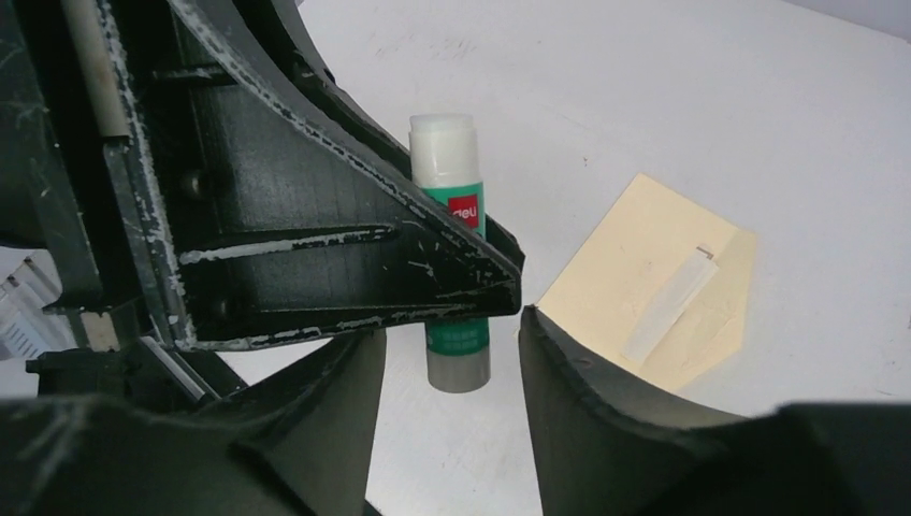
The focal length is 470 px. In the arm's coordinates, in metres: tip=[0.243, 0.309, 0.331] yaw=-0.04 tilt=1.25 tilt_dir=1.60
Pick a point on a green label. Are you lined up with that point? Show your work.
Green label: pixel (460, 338)
Going straight down, the gripper lands at: (452, 317)
Offset right in the picture ≈ 0.005 m
Offset up in the picture ≈ -0.010 m
Picture right, in the arm's axes = (cos(yaw), sin(yaw)) = (cos(-0.04), sin(-0.04)) = (0.999, -0.040)
Picture up, in the arm's axes = (-sin(yaw), cos(yaw)) = (0.040, 0.999)
Move = offset right × picture right + offset up × picture up = 0.005 × (0.999, -0.040) + (-0.010) × (0.040, 0.999) = (0.005, -0.010) m
Target = tip + move = (0.243, 0.309) + (0.005, -0.010) = (0.248, 0.299) m
Length of the move = √(0.005² + (-0.010)²) = 0.011 m
Lined up (within 0.02 m)? 0.011 < 0.02, so yes
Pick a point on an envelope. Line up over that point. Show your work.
Envelope: pixel (647, 296)
Going straight down, the gripper lands at: (452, 317)
Offset right in the picture ≈ 0.126 m
Offset up in the picture ≈ 0.092 m
Picture right, in the arm's axes = (cos(yaw), sin(yaw)) = (cos(-0.04), sin(-0.04)) = (0.999, -0.040)
Picture up, in the arm's axes = (-sin(yaw), cos(yaw)) = (0.040, 0.999)
Move = offset right × picture right + offset up × picture up = 0.126 × (0.999, -0.040) + 0.092 × (0.040, 0.999) = (0.130, 0.087) m
Target = tip + move = (0.243, 0.309) + (0.130, 0.087) = (0.373, 0.396) m
Length of the move = √(0.130² + 0.087²) = 0.156 m
Already lined up (within 0.02 m)? 0.156 ≥ 0.02, so no
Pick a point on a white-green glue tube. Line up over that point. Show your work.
White-green glue tube: pixel (440, 137)
Going straight down, the gripper lands at: (452, 317)
Offset right in the picture ≈ 0.007 m, after correcting for the viewing angle (in raw pixels, the point is left of the landing spot)
Offset up in the picture ≈ 0.034 m
Picture right, in the arm's axes = (cos(yaw), sin(yaw)) = (cos(-0.04), sin(-0.04)) = (0.999, -0.040)
Picture up, in the arm's axes = (-sin(yaw), cos(yaw)) = (0.040, 0.999)
Move = offset right × picture right + offset up × picture up = 0.007 × (0.999, -0.040) + 0.034 × (0.040, 0.999) = (0.008, 0.034) m
Target = tip + move = (0.243, 0.309) + (0.008, 0.034) = (0.251, 0.343) m
Length of the move = √(0.008² + 0.034²) = 0.035 m
Already lined up (within 0.02 m)? 0.035 ≥ 0.02, so no
